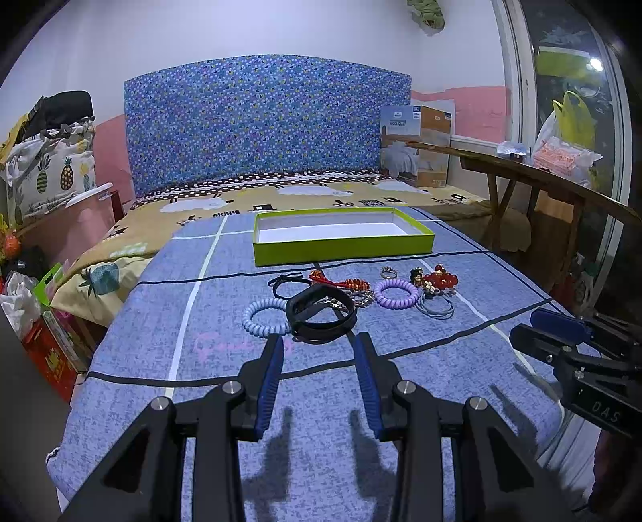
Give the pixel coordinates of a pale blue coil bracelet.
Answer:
(263, 317)

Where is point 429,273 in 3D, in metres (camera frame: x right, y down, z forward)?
(0.153, -0.003, 0.315)

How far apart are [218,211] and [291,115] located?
0.902 meters

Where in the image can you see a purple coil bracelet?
(396, 292)

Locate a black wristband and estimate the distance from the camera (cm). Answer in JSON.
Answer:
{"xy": [321, 315], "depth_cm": 24.1}

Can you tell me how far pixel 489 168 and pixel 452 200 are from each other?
0.508m

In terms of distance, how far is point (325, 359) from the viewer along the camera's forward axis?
7.42 inches

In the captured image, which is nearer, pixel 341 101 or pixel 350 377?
pixel 350 377

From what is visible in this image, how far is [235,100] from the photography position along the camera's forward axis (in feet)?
3.733

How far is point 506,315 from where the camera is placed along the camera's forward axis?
0.229 metres

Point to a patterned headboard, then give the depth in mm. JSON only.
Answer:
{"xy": [257, 125], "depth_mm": 1260}

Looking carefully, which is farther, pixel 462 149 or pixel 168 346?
pixel 462 149

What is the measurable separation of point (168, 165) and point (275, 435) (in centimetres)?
158.0

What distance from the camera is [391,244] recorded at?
351mm

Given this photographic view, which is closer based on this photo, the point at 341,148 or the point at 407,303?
the point at 407,303

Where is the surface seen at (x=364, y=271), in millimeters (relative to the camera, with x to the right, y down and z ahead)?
(61, -6, 315)

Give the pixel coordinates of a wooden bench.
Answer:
(534, 173)

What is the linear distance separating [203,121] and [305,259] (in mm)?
1368

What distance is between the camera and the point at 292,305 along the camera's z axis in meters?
0.219

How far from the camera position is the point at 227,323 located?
22.6cm

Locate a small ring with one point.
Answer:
(388, 274)

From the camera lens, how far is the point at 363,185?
128.3cm

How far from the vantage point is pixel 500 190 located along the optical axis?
993 mm
